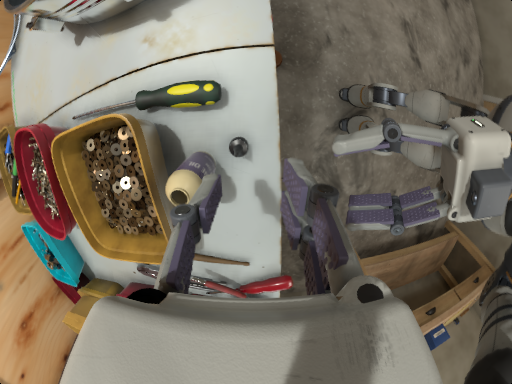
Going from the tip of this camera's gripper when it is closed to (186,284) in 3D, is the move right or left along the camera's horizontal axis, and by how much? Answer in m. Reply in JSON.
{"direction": "left", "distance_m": 0.026}

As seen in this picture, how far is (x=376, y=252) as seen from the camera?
4.661ft

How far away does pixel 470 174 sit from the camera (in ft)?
0.254

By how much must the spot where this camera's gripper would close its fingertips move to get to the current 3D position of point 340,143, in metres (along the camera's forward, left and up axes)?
(0.009, -0.070, 0.042)

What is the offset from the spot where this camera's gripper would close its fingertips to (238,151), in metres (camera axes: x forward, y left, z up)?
(0.071, 0.016, 0.046)

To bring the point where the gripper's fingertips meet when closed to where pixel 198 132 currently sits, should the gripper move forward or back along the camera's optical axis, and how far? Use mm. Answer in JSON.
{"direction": "forward", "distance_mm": 93}

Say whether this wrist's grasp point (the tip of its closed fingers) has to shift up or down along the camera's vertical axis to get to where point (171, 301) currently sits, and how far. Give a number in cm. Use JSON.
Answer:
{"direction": "down", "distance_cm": 2.4}

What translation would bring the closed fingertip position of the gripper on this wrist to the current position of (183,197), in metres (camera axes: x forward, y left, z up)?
(0.069, 0.076, -0.003)

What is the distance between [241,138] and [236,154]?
0.037 metres

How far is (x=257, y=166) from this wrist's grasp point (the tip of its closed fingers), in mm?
122

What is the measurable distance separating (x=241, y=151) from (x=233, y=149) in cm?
1.3

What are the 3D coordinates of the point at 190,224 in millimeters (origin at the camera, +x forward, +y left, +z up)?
(90, 32, -16)

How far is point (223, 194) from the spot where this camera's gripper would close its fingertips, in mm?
141

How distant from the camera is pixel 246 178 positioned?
0.254 metres

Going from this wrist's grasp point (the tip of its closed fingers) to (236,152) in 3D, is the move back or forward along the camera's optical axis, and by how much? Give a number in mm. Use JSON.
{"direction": "forward", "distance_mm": 68}

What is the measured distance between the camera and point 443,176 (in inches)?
4.64

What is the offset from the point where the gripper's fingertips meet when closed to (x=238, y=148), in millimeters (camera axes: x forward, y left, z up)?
(78, 17, 51)

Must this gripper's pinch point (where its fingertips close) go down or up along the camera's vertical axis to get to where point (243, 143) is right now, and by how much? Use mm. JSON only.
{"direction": "up", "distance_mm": 60}

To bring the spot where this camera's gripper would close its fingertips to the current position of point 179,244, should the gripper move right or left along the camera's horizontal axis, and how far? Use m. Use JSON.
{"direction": "left", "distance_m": 0.029}
